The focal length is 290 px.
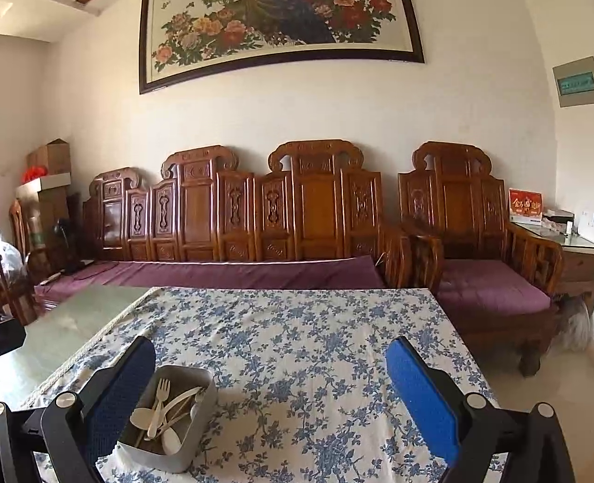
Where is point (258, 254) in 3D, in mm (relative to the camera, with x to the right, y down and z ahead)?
(-212, 70, 1591)

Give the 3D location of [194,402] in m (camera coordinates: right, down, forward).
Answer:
(-0.186, 0.296, 0.444)

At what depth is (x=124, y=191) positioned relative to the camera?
5.587ft

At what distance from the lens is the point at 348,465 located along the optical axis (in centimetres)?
32.2

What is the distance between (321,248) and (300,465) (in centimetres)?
125.7

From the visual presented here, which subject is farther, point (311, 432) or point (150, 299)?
point (150, 299)

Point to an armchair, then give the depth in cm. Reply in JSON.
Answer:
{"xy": [473, 245], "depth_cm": 141.1}

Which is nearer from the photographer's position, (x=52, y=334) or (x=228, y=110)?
(x=52, y=334)

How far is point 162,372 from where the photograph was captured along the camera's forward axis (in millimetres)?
473

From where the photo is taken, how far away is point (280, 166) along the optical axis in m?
1.567

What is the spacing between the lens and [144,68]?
1.500m

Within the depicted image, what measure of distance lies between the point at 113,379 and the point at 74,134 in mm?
2548

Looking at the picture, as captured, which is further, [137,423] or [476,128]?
[476,128]

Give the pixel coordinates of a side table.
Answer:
(570, 245)

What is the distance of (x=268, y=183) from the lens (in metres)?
1.580

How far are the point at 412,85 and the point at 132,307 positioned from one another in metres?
1.753

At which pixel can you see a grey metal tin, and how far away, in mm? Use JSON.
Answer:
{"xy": [189, 445], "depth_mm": 323}

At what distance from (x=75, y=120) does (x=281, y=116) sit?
1715mm

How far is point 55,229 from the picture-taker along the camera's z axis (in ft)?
4.873

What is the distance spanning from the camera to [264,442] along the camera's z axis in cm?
37.3
